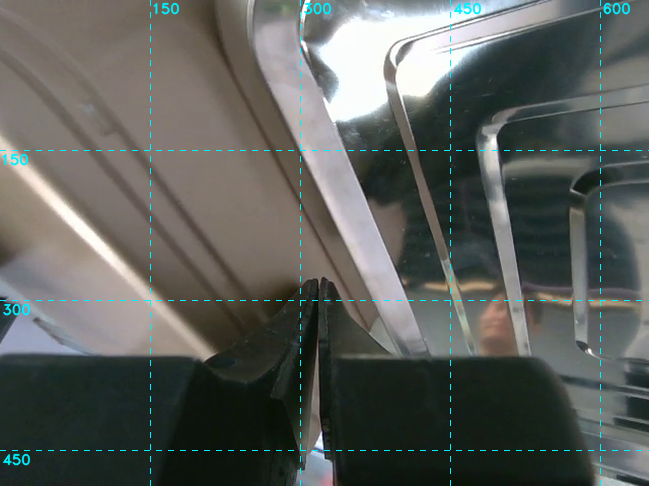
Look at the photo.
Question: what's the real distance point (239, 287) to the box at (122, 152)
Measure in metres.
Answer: 0.052 m

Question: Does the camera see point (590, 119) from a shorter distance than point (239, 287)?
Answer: yes

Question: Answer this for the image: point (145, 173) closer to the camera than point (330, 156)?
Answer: yes

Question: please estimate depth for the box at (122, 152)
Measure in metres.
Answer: 0.098 m

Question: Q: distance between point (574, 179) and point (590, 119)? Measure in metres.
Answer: 0.018 m

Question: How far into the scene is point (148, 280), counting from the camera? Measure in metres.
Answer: 0.104 m

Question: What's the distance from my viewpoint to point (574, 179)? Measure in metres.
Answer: 0.107 m

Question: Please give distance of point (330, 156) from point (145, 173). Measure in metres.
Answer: 0.059 m

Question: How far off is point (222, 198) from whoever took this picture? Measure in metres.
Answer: 0.122 m

